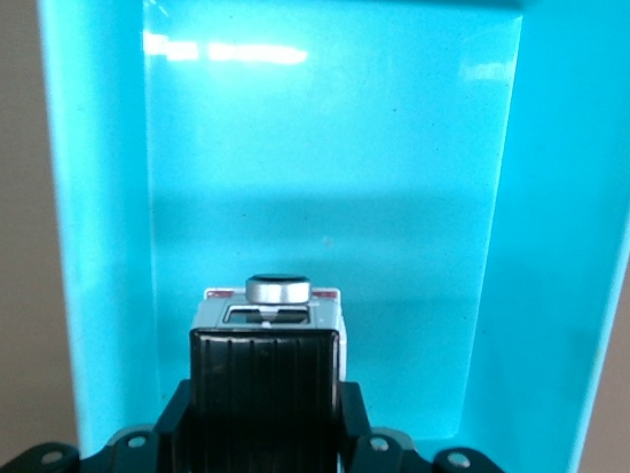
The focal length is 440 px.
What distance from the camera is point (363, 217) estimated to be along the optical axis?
0.924 feet

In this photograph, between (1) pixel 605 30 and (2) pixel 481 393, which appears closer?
(1) pixel 605 30

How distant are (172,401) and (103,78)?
0.140 meters

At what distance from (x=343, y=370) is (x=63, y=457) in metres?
0.088

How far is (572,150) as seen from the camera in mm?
229

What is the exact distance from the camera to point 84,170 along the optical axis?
177mm

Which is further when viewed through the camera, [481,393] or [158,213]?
[481,393]

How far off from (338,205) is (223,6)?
0.129 metres

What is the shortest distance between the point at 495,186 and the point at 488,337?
0.327ft

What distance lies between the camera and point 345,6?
250 mm

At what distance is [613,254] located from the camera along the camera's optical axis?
204 mm

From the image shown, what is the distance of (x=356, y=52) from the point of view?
0.258 metres

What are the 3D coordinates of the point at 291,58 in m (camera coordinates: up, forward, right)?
(0.101, 0.253, -0.014)

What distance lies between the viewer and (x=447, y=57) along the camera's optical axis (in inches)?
10.44

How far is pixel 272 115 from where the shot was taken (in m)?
0.259

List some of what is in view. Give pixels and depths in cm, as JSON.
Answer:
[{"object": "toy", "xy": [267, 364], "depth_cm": 12.3}]

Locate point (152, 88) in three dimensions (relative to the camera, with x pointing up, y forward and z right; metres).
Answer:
(0.082, 0.244, -0.090)

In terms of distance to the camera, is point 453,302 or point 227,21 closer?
point 227,21
